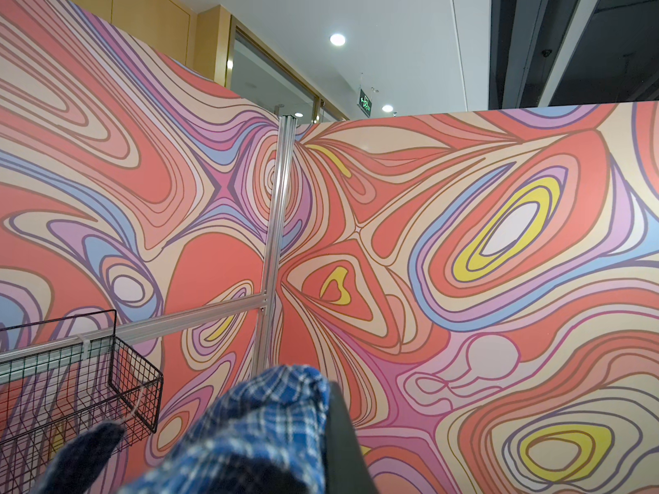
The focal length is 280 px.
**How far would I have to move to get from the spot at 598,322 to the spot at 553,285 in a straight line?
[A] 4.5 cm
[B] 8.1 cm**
[B]

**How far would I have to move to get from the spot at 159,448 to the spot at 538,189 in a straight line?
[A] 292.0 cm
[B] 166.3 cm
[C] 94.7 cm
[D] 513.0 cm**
[C]

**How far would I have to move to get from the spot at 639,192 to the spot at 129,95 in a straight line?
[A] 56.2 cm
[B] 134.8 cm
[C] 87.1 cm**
[C]

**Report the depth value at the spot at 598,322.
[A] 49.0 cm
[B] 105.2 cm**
[A]

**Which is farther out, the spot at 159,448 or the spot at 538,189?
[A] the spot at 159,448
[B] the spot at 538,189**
[A]

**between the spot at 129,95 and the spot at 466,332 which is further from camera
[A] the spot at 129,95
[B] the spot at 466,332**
[B]

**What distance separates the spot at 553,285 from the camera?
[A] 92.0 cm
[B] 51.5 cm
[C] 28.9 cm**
[B]

